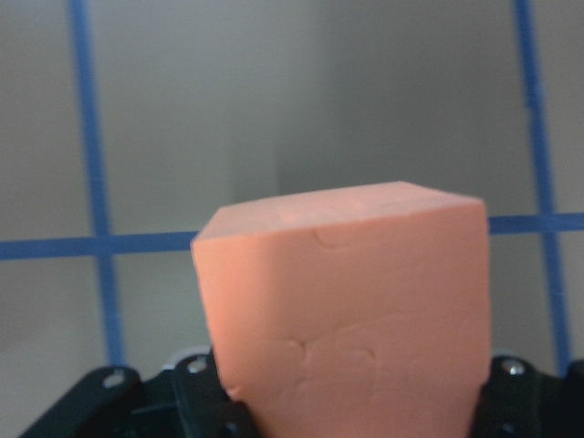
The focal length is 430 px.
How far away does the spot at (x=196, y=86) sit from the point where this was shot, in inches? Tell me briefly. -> 8.9 inches or so.
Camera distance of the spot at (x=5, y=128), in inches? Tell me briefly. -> Estimated at 8.8 inches.
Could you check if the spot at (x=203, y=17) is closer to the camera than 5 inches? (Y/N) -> N
